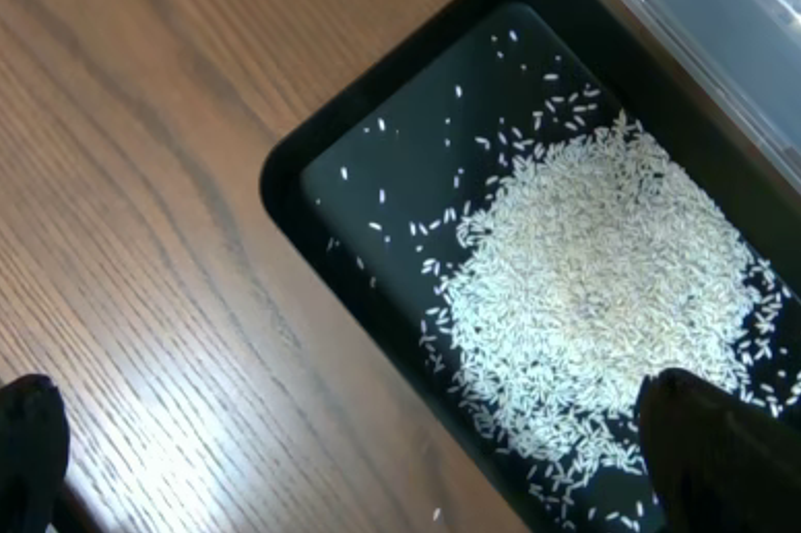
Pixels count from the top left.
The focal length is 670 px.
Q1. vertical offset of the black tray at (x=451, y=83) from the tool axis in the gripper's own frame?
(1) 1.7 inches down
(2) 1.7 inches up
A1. (1)

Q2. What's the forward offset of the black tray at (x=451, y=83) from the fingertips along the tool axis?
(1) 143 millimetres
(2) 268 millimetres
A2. (2)

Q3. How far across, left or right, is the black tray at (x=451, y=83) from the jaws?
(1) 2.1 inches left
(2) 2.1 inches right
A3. (2)

